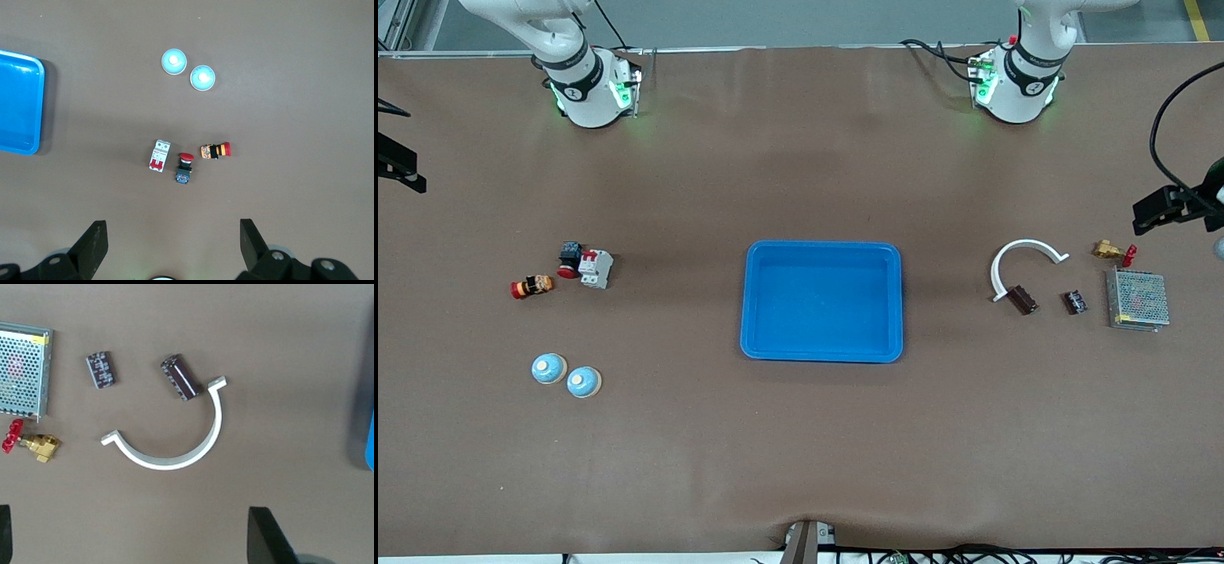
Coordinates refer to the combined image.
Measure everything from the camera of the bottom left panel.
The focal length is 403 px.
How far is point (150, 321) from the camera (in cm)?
56.1
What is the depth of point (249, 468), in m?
0.60
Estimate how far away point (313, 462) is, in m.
0.59
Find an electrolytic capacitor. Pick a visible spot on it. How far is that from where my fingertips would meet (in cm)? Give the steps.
Where the fingertips would meet: pixel (129, 528), depth ≈ 16.4 cm
Electrolytic capacitor: pixel (180, 377), depth ≈ 55.0 cm
Ahead = object depth - fingertip depth = 55.0 - 16.4 = 38.6 cm
Right of the fingertips ≈ 4.6 cm
Down from the fingertips ≈ -6.1 cm
Straight-line distance = sqrt(ahead^2 + right^2 + down^2) = sqrt(38.6^2 + 4.6^2 + (-6.1)^2) = 39.3 cm
